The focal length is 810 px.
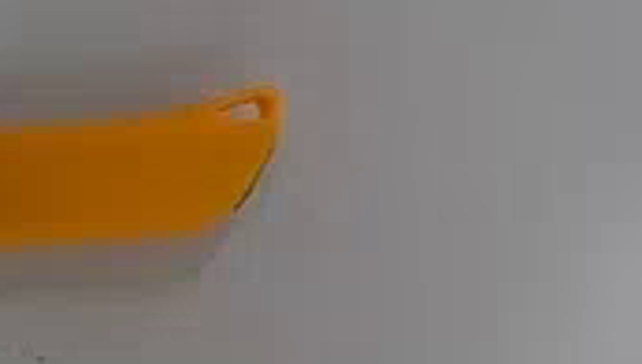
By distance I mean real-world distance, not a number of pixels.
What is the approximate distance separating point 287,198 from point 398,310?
0.153ft

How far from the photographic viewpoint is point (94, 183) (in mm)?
184

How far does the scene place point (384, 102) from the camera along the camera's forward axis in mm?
249

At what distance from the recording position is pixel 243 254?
22.5 cm

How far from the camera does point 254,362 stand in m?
0.22

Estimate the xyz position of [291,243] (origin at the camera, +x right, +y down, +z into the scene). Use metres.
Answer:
(-0.009, 0.017, 0.231)

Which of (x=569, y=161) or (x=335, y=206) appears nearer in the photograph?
(x=335, y=206)

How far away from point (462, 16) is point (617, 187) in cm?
7.6

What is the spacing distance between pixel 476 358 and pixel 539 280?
33mm

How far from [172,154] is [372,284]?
0.263 feet

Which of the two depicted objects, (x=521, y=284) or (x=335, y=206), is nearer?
(x=335, y=206)

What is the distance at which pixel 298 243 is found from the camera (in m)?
0.23

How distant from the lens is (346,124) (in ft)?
0.80

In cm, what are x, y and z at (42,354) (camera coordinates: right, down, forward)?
(-7.2, 4.5, 19.8)

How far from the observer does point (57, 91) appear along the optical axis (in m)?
0.21

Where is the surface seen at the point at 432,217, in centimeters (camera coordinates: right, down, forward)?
(3.2, 1.1, 25.1)

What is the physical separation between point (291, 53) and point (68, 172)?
83 mm

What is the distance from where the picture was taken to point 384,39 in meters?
0.25

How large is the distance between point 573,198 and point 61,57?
0.17m

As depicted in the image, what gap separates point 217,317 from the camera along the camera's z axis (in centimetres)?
21.9
